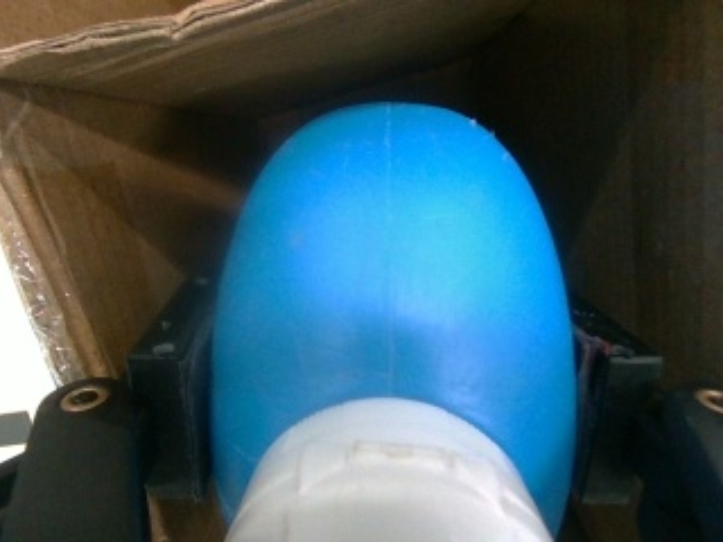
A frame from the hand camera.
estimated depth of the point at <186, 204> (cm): 12.5
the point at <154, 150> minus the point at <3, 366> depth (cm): -16.1
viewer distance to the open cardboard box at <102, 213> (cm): 8.7
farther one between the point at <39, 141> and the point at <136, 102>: point at <136, 102>
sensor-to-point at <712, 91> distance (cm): 7.1
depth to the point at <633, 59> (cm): 8.9
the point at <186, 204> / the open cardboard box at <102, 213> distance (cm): 3.9
